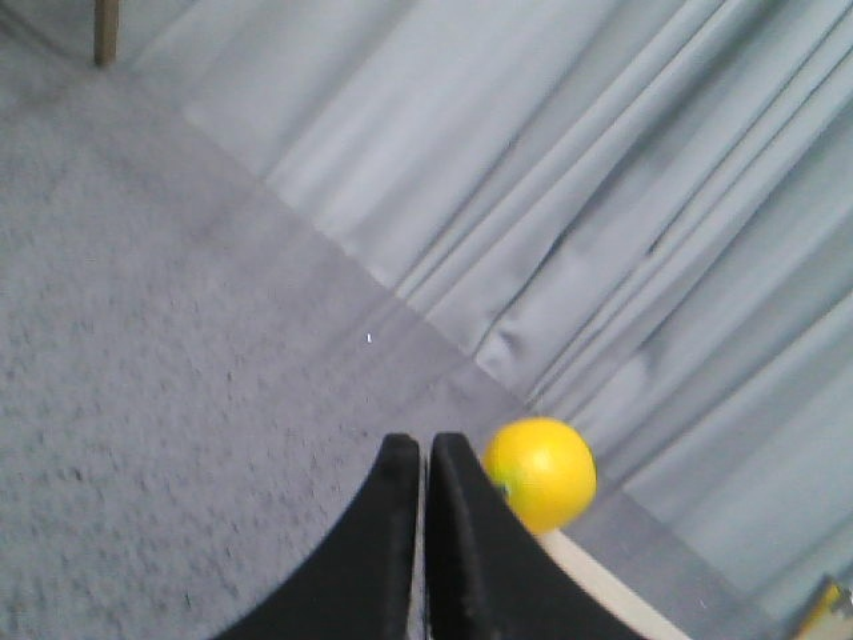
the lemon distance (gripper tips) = 10.6 inches
